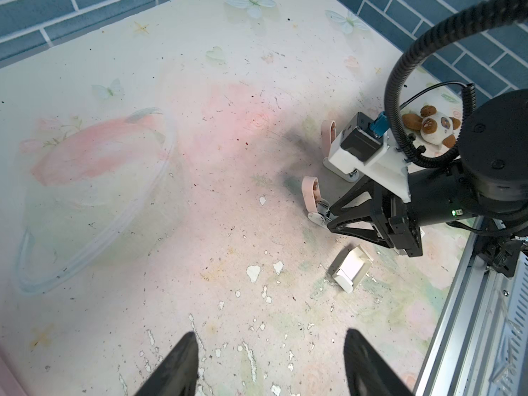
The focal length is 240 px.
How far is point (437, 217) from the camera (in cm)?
23.2
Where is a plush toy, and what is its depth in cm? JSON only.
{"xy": [430, 125], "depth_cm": 46.2}
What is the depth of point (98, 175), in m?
0.320
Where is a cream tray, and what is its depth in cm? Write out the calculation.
Pixel: (349, 267)
Endpoints: (342, 260), (363, 278)
Size in the image = √((363 - 342)² + (278 - 260)²) = 28 px
True size ≈ 3.8 cm
Distance from the camera = focal length · true size / size in the image = 240 · 3.8 / 28 = 32.6 cm
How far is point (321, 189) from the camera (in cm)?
38.8
